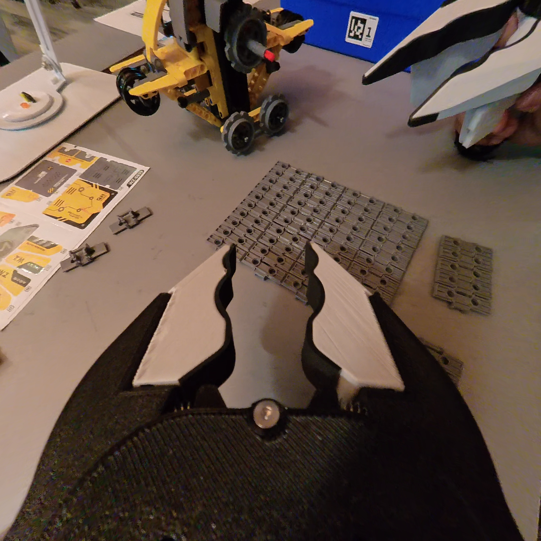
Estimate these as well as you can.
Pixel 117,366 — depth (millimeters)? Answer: 66 mm
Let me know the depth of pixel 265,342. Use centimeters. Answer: 16.4 cm
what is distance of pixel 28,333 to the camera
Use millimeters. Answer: 172 mm
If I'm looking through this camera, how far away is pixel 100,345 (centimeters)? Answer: 16.7 cm
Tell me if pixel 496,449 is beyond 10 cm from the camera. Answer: Yep
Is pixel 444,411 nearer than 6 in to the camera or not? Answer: Yep
